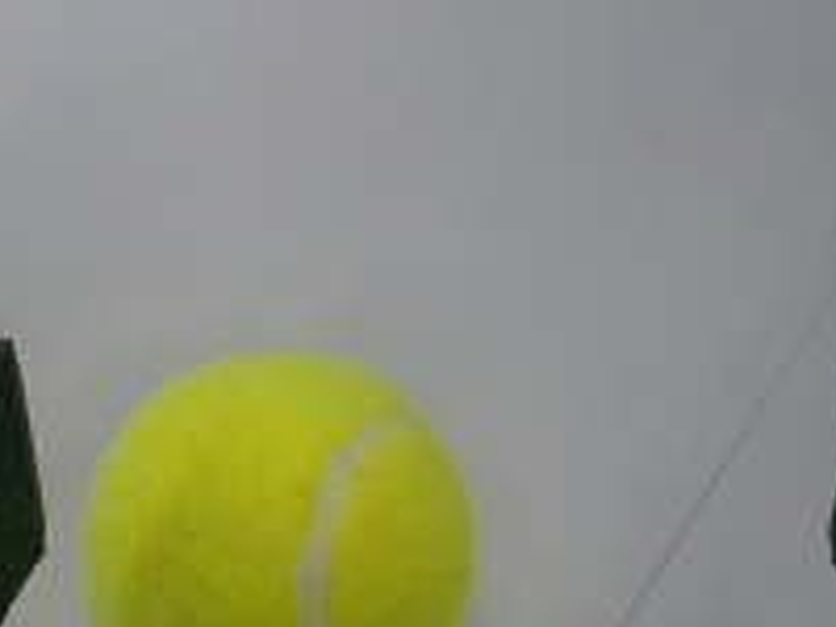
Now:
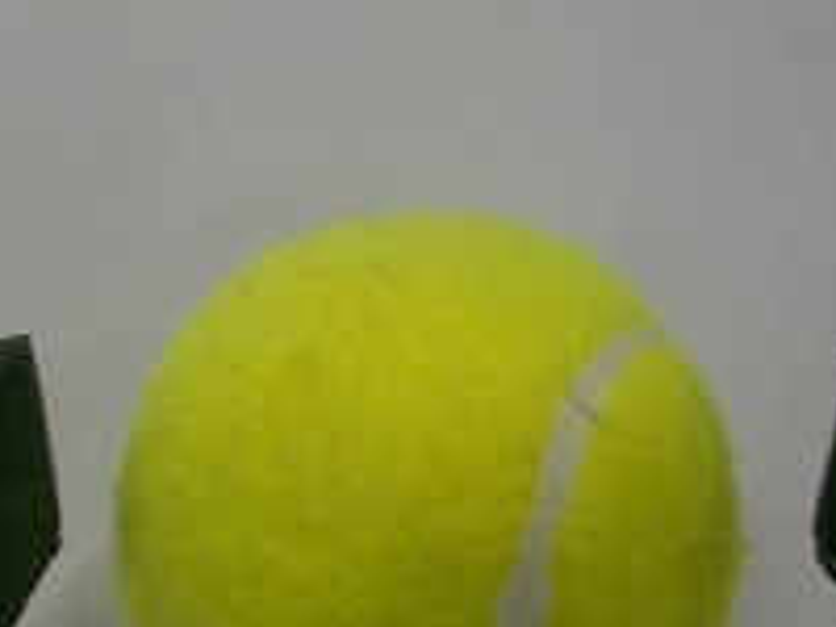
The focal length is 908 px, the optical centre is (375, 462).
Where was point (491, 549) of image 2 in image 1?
[290, 540]
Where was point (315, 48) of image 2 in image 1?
[223, 229]
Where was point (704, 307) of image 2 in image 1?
[505, 403]
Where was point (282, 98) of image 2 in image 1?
[199, 265]
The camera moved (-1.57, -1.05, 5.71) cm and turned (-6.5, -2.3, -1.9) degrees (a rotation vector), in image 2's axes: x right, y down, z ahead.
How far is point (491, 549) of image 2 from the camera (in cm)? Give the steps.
Match in image 1: (290, 540)
Lens distortion: small
With the camera's turn undone = (290, 540) rotated by (6.5, 2.3, 1.9) degrees = (326, 434)
Parallax in x = 326 − 491 = -165 px
Pixels from centre = 326 − 375 = -49 px
Depth = (focal length × move right − pixels from centre × move ahead) / parallax = (908 × (-1.57) − (-49) × 5.71) / (-165) = (-1425.56 − (-279.79)) / (-165) = -1145.77 / (-165) = 6.9 cm
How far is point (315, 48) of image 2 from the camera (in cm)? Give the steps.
Match in image 1: (223, 229)
Lens distortion: small
With the camera's turn undone = (223, 229) rotated by (6.5, 2.3, 1.9) degrees = (265, 113)
Parallax in y = 113 − 48 = 65 px
Pixels from centre = 113 − 462 = -349 px
Depth = (focal length × move down − pixels from centre × move ahead) / parallax = (908 × (-1.05) − (-349) × 5.71) / 65 = (-953.4 − (-1992.79)) / 65 = 1039.39 / 65 = 16.0 cm
